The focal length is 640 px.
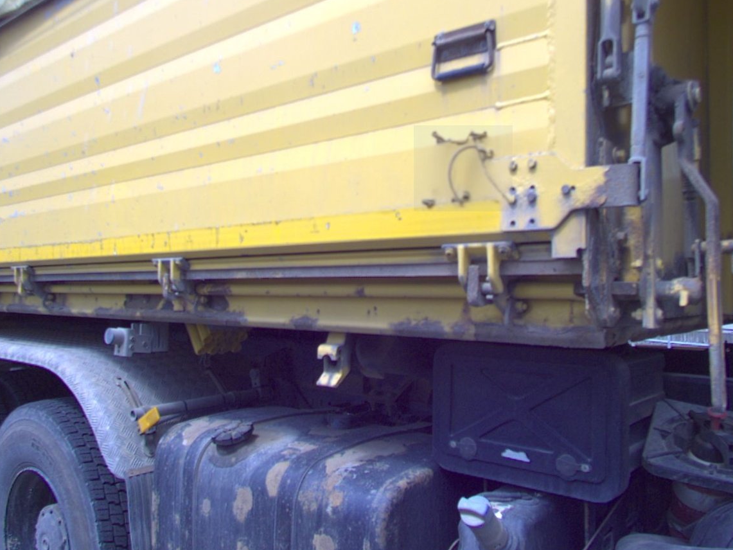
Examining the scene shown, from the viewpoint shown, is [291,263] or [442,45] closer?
[442,45]

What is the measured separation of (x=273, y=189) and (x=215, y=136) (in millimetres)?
263

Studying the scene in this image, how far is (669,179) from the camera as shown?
4.11ft

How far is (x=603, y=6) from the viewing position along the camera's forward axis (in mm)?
1042

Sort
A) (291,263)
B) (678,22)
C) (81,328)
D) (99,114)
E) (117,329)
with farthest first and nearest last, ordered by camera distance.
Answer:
1. (81,328)
2. (117,329)
3. (99,114)
4. (291,263)
5. (678,22)

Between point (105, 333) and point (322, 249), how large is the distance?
5.67ft

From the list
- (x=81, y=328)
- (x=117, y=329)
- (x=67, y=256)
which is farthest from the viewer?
(x=81, y=328)

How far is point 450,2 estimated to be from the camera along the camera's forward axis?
3.45ft

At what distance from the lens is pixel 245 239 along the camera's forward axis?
153 centimetres

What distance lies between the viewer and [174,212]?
1913 millimetres

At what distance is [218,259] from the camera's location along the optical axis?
1591mm

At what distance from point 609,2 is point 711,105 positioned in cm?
35

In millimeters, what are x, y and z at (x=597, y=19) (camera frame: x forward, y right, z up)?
(1044, 367, 396)

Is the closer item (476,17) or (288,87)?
(476,17)

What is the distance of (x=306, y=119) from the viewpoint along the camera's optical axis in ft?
6.00

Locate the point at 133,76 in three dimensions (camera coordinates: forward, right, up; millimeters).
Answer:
(1577, -579, 481)

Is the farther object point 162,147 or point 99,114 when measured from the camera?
point 162,147

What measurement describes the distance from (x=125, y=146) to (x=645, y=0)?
48.2 inches

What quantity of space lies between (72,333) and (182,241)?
4.52 feet

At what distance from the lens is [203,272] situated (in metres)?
1.61

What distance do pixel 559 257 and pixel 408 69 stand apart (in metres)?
0.54

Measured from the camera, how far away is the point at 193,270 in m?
1.61

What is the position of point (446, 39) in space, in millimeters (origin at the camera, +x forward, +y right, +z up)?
(1231, 150, 436)
